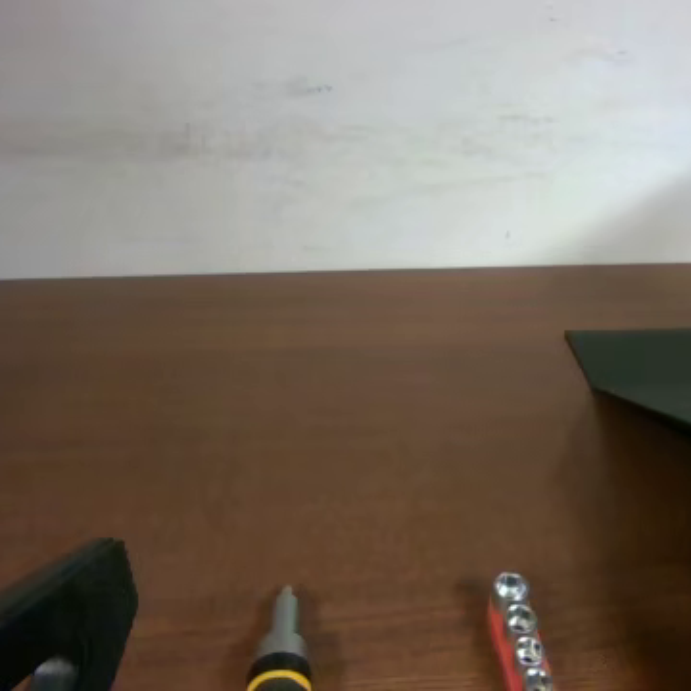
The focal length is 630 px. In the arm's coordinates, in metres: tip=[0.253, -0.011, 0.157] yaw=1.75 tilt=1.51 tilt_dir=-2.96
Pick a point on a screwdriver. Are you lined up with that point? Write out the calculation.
Screwdriver: at (279, 649)
Going straight down, the gripper lands: below the picture
Offset right in the picture ≈ -0.057 m
Offset up in the picture ≈ 0.088 m
Picture right, in the arm's axes = (cos(yaw), sin(yaw)) = (cos(1.75), sin(1.75)) = (-0.178, 0.984)
Picture up, in the arm's axes = (-sin(yaw), cos(yaw)) = (-0.984, -0.178)
Move = offset right × picture right + offset up × picture up = -0.057 × (-0.178, 0.984) + 0.088 × (-0.984, -0.178) = (-0.076, -0.072) m
Target = tip + move = (0.253, -0.011) + (-0.076, -0.072) = (0.177, -0.083) m
Length of the move = √((-0.076)² + (-0.072)²) = 0.105 m
Lined up (within 0.02 m)? 0.105 ≥ 0.02, so no
